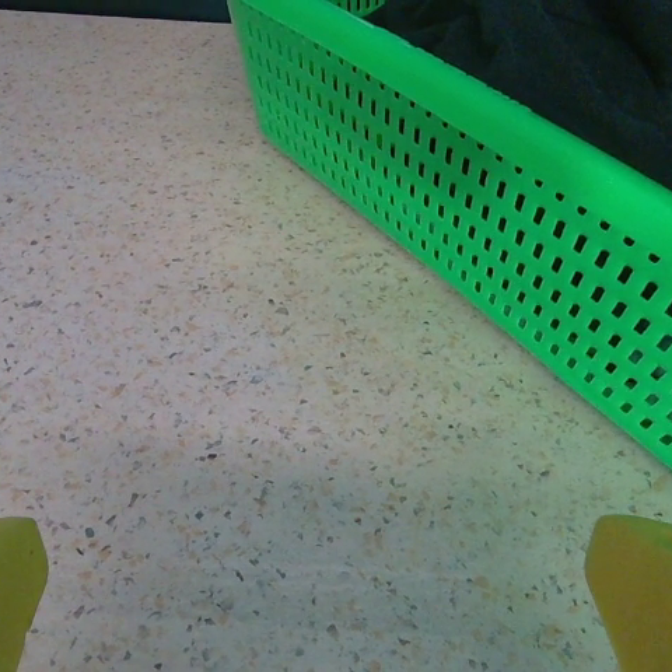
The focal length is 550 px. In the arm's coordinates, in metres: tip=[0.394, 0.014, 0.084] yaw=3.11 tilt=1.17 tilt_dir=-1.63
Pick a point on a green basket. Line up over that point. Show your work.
Green basket: at (486, 182)
Going straight down, the gripper lands at: (298, 643)
Offset right in the picture ≈ 0.055 m
Offset up in the picture ≈ 0.116 m
Picture right, in the arm's axes = (cos(yaw), sin(yaw)) = (cos(3.11), sin(3.11)) = (-1.000, 0.032)
Picture up, in the arm's axes = (-sin(yaw), cos(yaw)) = (-0.032, -1.000)
Move = offset right · picture right + offset up · picture up = 0.055 · (-1.000, 0.032) + 0.116 · (-0.032, -1.000) = (-0.059, -0.114) m
Goal = tip + move = (0.394, 0.014) + (-0.059, -0.114) = (0.335, -0.100) m
Length of the move = √((-0.059)² + (-0.114)²) = 0.128 m
Lined up before the move (within 0.02 m)? 0.128 ≥ 0.02, so no
